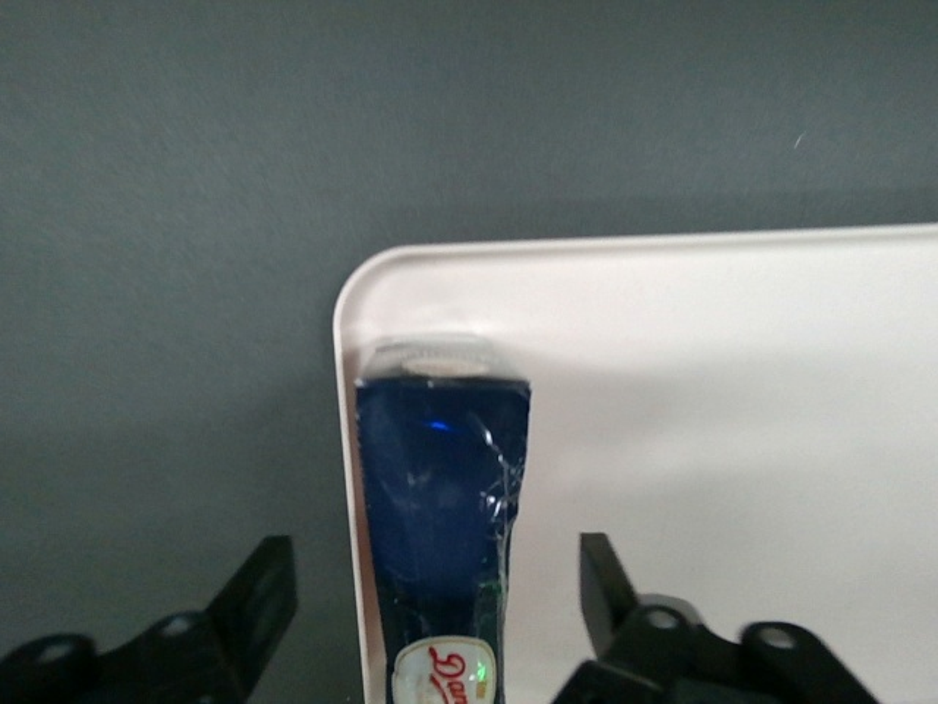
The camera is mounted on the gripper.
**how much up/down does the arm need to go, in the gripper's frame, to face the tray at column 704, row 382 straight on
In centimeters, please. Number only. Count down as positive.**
-4.0

